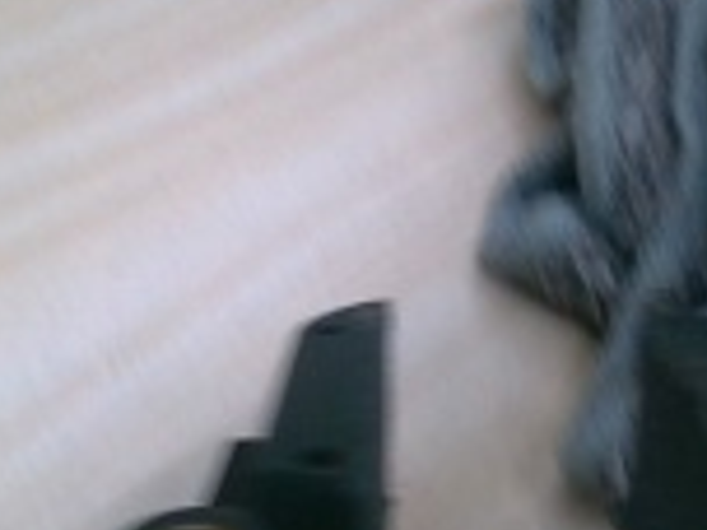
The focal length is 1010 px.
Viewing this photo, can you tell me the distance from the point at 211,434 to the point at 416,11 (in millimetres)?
91

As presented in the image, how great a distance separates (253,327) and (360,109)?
4.6 cm

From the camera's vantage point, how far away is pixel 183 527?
0.231 ft

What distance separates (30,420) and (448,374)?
58mm

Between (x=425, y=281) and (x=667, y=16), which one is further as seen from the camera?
(x=425, y=281)

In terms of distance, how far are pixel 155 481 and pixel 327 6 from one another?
0.094m

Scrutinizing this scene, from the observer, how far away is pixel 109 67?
174 millimetres

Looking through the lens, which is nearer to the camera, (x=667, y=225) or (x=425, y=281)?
(x=667, y=225)

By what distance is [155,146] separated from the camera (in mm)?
165

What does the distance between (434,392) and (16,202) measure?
0.069 metres

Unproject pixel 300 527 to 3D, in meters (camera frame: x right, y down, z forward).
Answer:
(-0.004, 0.020, 0.074)

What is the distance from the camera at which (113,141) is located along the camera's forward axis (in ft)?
0.543

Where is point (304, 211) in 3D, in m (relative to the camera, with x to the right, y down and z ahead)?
(-0.007, -0.008, 0.161)

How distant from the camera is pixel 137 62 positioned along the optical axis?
175mm

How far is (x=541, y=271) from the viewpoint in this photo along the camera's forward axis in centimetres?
15.2

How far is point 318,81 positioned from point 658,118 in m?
0.068

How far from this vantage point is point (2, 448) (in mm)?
135

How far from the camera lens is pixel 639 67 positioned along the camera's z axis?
0.430 feet

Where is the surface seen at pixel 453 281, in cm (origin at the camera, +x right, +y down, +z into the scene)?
(1.6, 0.3, 15.6)

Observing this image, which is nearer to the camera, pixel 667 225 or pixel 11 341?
pixel 667 225

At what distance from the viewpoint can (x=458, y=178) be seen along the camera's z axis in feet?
0.548
